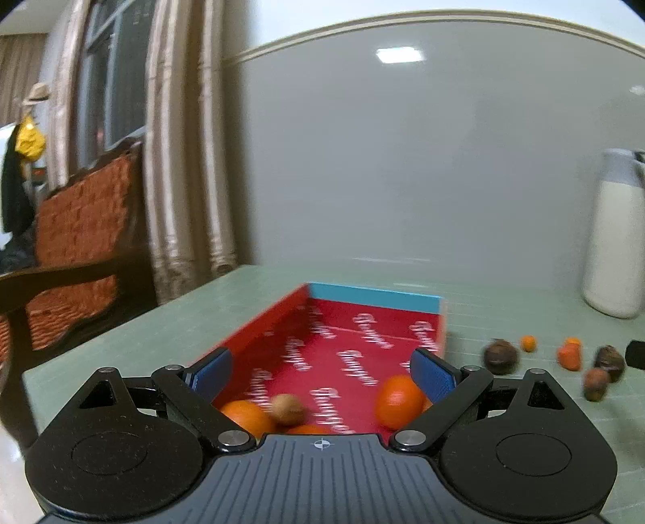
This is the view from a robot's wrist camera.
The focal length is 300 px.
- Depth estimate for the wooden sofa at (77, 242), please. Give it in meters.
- 0.857 meters.
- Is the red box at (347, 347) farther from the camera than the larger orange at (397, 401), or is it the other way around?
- The red box.
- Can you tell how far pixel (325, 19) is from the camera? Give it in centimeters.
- 49.3 centimeters.
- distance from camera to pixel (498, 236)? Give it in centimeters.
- 48.4 centimeters.
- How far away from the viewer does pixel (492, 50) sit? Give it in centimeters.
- 37.4 centimeters.
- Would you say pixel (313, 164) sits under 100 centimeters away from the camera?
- Yes.
